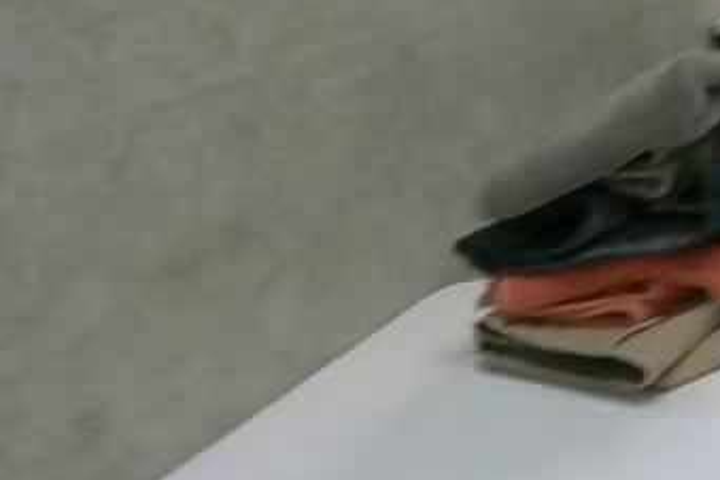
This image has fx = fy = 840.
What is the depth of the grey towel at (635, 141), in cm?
56.8
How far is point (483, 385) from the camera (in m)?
0.669
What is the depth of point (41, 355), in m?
0.640
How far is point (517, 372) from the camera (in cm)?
67.2
